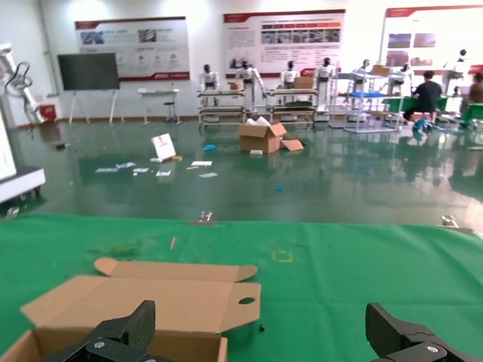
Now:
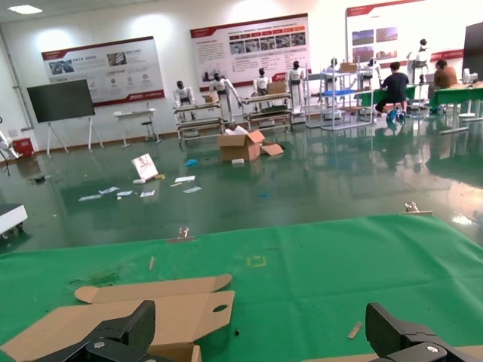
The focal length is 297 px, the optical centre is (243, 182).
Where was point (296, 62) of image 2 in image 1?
[327, 58]
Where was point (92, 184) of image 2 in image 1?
[109, 157]
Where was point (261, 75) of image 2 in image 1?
[289, 68]
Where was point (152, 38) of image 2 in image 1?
[185, 18]
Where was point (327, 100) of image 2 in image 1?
[353, 102]
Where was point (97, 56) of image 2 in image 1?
[128, 30]
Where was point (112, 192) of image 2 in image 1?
[128, 167]
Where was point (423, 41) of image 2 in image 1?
[462, 52]
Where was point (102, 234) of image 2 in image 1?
[115, 208]
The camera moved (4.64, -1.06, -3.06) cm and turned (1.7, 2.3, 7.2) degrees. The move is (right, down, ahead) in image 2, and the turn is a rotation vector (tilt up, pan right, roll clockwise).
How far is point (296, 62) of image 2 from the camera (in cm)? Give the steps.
Same point in image 1: (327, 58)
Lens distortion: small
Corrected for the turn = (327, 58) rotated by (-1.7, -2.3, -7.2) degrees = (298, 61)
Disparity in x = 298 - 296 = 2 px, too small to triangulate
Depth by eye ≈ 703.9 cm
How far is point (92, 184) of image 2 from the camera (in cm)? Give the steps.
Same point in image 1: (109, 157)
Lens distortion: small
Corrected for the turn = (109, 157) rotated by (-1.7, -2.3, -7.2) degrees = (93, 183)
Disparity in x = 93 - 92 = 1 px, too small to triangulate
Depth by eye ≈ 427.3 cm
